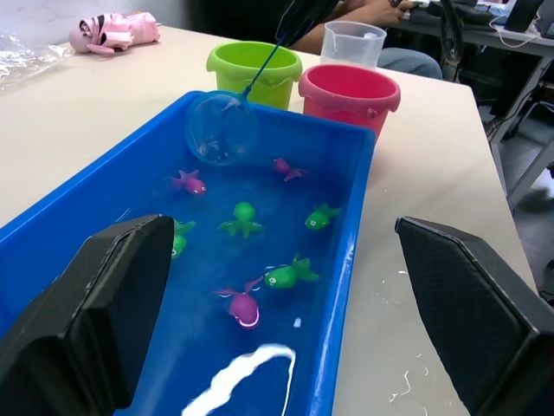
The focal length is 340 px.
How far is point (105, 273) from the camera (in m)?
0.063
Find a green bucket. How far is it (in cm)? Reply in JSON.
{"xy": [275, 81], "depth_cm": 41.8}
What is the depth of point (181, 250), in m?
0.275
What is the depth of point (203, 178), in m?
0.350
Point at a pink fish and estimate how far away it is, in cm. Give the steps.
Pixel: (195, 186)
Edge pixels: (172, 182), (202, 182)
Size in the image = 202 - 172 = 30 px
Real size ≈ 3.0 cm
Distance from the camera = focal length · real size / size in the image = 340 · 3.0 / 30 = 34.0 cm
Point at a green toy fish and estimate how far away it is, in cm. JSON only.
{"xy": [320, 218], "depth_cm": 30.8}
